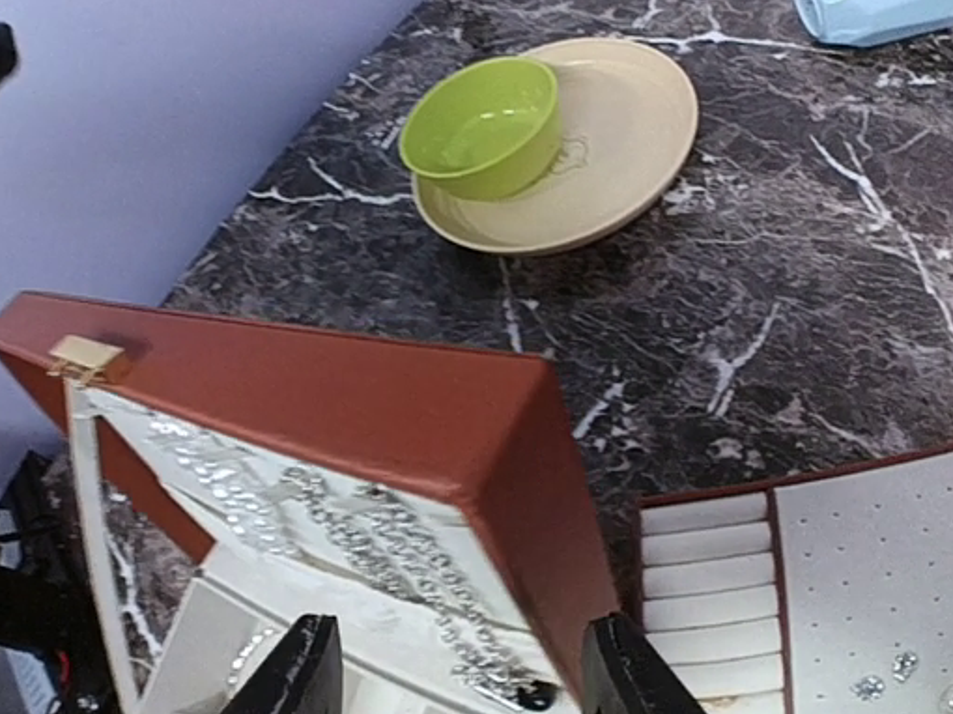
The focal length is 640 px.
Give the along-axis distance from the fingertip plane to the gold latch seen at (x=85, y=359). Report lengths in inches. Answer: 2.3
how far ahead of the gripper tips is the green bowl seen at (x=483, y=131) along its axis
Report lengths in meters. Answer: 0.400
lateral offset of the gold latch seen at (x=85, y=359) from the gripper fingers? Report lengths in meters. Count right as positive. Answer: -0.092
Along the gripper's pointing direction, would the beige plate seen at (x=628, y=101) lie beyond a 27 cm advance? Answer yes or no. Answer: Yes
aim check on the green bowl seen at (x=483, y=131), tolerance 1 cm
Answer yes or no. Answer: No
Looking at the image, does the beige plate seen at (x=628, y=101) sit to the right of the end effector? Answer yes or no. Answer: Yes
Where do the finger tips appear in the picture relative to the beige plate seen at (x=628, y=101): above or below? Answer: Below
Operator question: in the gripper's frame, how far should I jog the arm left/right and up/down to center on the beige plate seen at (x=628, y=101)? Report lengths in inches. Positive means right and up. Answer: 4.5, 1.7
